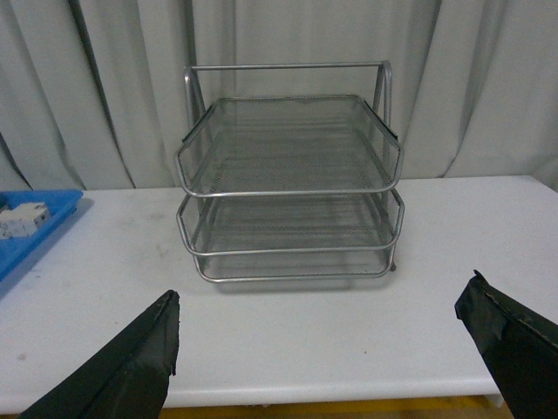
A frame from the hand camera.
Question: Measure the spot at pixel (x=343, y=289) to the spot at pixel (x=193, y=301), straight line. In inches, please.
Answer: From the spot at pixel (x=343, y=289) to the spot at pixel (x=193, y=301) it is 8.2 inches.

Question: Find which of the spot at pixel (x=432, y=180) and the spot at pixel (x=501, y=366) lies farther from the camera.
Answer: Ranking the spot at pixel (x=432, y=180) and the spot at pixel (x=501, y=366) by depth, the farther comes out as the spot at pixel (x=432, y=180).

Question: So how far away from us is the spot at pixel (x=539, y=288) in this picture in inches?
Answer: The camera is separated from the spot at pixel (x=539, y=288) by 18.8 inches.

Question: Find the depth of the spot at pixel (x=343, y=289). In inches, please.
Answer: The range from the camera to the spot at pixel (x=343, y=289) is 19.2 inches.

Question: Is the spot at pixel (x=193, y=301) or is the spot at pixel (x=336, y=110) the farther one from the camera?
Answer: Measured from the camera, the farther of the spot at pixel (x=193, y=301) and the spot at pixel (x=336, y=110) is the spot at pixel (x=336, y=110).

